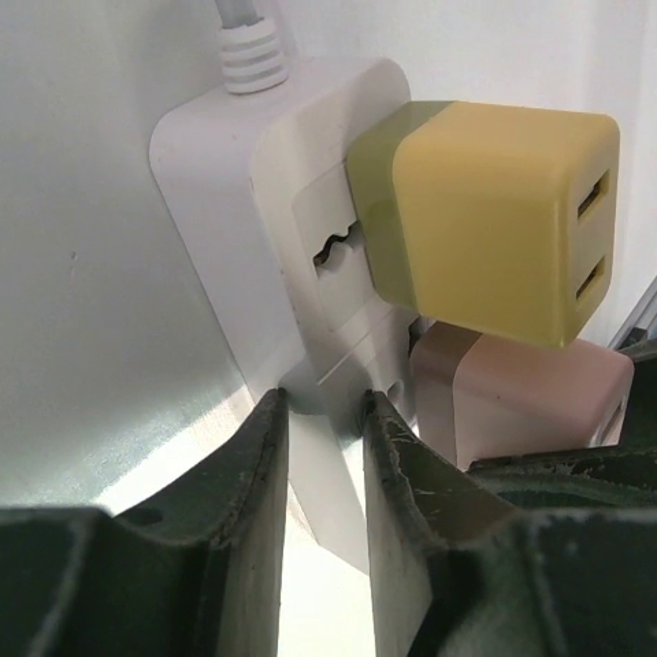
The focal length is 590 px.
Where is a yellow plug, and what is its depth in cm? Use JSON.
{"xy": [481, 178], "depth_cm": 9.8}
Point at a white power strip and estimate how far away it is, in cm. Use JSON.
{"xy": [247, 151], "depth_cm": 10.0}
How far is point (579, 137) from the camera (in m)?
0.096
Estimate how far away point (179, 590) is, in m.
0.049
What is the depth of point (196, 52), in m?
0.118
